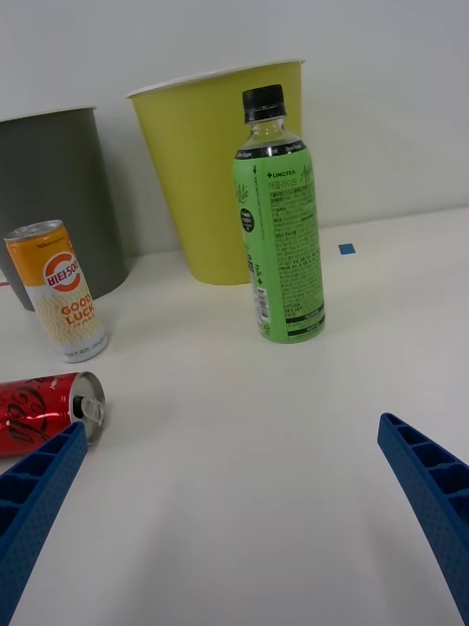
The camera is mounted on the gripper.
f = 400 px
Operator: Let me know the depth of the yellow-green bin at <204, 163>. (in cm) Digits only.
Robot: 42.3
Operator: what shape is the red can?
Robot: a cylinder
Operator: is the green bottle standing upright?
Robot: yes, it's upright
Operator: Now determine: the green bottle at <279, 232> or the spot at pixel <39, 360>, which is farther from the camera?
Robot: spot at pixel <39, 360>
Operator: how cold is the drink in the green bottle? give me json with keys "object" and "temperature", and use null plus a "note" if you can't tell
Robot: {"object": "green bottle", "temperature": null, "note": "can't tell the temperature from a photo"}
